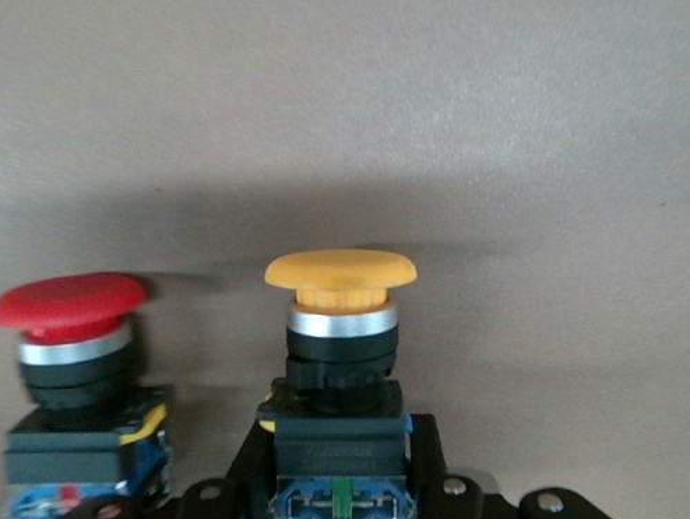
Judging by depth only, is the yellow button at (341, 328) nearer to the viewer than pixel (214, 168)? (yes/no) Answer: yes
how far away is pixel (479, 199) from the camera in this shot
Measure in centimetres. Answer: 16.5cm
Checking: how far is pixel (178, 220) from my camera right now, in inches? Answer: 6.8in
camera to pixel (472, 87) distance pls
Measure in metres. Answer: 0.160m
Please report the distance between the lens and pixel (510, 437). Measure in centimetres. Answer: 17.8cm
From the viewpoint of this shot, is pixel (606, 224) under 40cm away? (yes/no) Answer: yes
